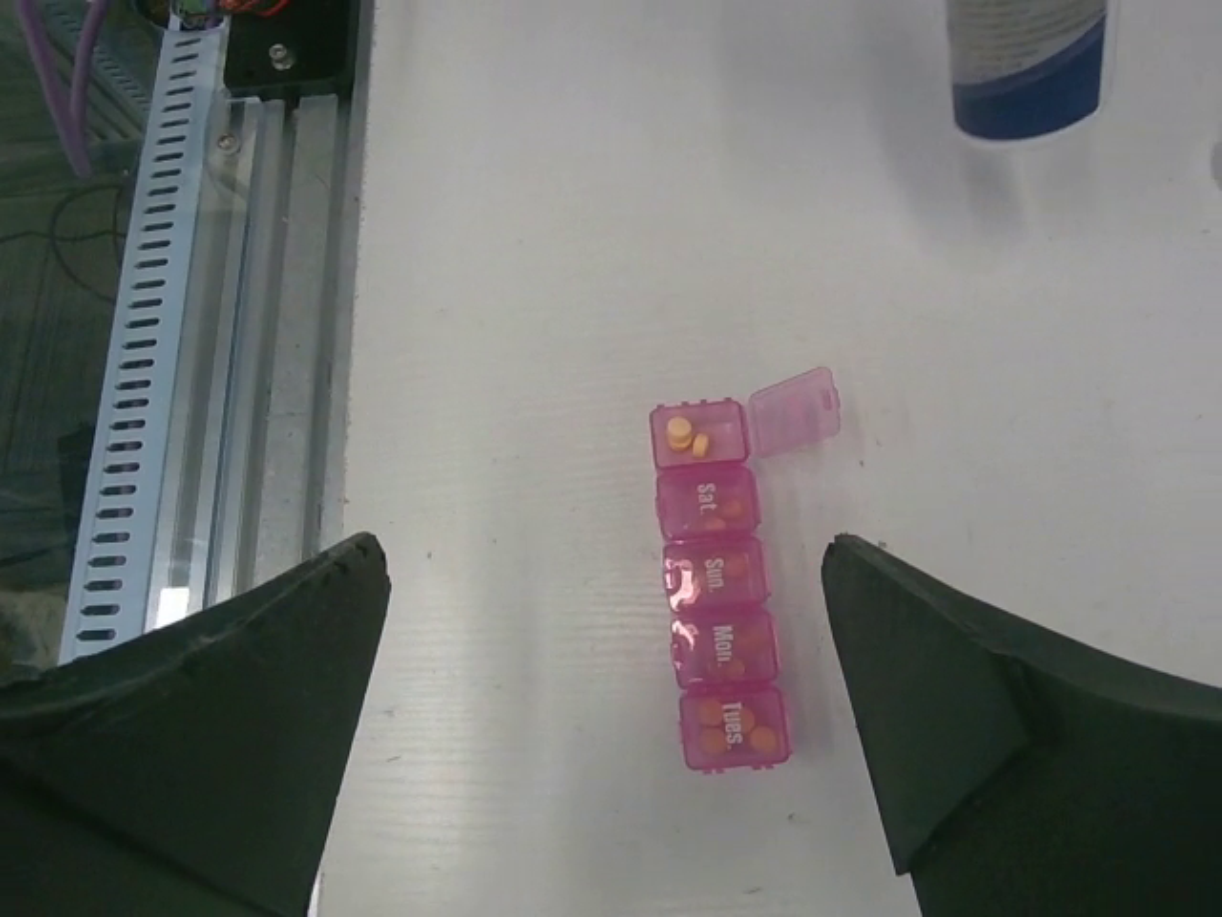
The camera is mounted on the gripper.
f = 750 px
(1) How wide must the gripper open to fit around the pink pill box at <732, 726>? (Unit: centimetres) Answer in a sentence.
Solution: For the pink pill box at <732, 726>, the width is 2.6 centimetres.
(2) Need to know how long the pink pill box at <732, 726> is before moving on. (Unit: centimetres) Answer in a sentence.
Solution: Lengthwise, the pink pill box at <732, 726> comes in at around 3.7 centimetres.
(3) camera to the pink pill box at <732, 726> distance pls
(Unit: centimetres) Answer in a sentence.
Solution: The pink pill box at <732, 726> appears at a camera distance of 26.8 centimetres.
